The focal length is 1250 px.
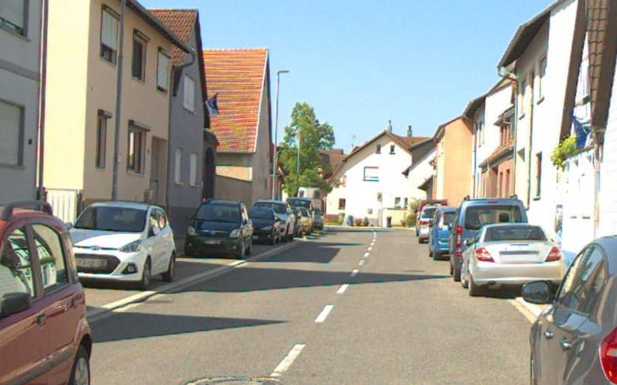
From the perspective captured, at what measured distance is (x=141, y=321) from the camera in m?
17.6

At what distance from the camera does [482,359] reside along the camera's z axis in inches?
522

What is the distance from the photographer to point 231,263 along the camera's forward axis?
33671 millimetres

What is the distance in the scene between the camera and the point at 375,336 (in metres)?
15.6

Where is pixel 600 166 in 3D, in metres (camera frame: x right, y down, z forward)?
(6.41, -0.55, 27.03)

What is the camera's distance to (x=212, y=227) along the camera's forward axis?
3608 centimetres

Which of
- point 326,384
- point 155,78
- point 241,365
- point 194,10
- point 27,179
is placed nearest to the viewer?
point 326,384

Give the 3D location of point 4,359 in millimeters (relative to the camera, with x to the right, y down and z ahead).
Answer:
(-1775, 930, 7373)

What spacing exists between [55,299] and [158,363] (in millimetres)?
4854

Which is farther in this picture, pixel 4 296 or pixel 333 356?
pixel 333 356

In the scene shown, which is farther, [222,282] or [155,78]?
[155,78]

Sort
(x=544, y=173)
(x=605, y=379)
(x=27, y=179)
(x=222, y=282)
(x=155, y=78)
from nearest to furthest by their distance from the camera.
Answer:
(x=605, y=379) → (x=222, y=282) → (x=27, y=179) → (x=544, y=173) → (x=155, y=78)

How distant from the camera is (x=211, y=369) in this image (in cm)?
1213

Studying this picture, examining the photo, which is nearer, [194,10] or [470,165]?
[194,10]

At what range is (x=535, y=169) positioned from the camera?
40.0 metres

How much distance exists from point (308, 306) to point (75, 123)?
15649mm

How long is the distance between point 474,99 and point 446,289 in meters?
42.2

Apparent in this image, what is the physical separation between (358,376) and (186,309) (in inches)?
327

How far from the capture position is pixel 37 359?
313 inches

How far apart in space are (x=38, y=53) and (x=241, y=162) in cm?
4669

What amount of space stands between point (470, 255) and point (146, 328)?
7.94m

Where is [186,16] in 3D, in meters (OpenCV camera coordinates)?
(-4.97, -6.84, 51.20)

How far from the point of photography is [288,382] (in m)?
11.3
